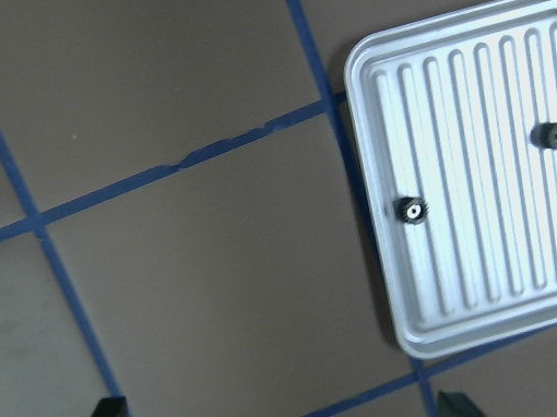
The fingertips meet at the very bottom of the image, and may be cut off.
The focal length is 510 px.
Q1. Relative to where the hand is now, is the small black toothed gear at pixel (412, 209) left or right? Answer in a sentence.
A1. Horizontally, the small black toothed gear at pixel (412, 209) is offset from the gripper to the right.

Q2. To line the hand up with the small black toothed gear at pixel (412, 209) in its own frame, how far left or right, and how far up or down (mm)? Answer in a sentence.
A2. In the gripper's frame, pointing the fingers straight at the small black toothed gear at pixel (412, 209) calls for a shift of 120 millimeters to the right and 45 millimeters up.

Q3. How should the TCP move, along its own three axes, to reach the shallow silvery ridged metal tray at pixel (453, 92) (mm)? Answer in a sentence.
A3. In the end effector's own frame, reaching the shallow silvery ridged metal tray at pixel (453, 92) takes a move of 150 millimeters to the right, 135 millimeters up and 247 millimeters forward.

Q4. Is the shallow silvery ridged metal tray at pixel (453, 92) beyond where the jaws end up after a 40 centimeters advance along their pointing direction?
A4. No

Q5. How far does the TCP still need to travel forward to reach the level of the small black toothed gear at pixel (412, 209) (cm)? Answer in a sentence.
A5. The approach-axis offset between the TCP and the small black toothed gear at pixel (412, 209) is 24.4 centimeters.

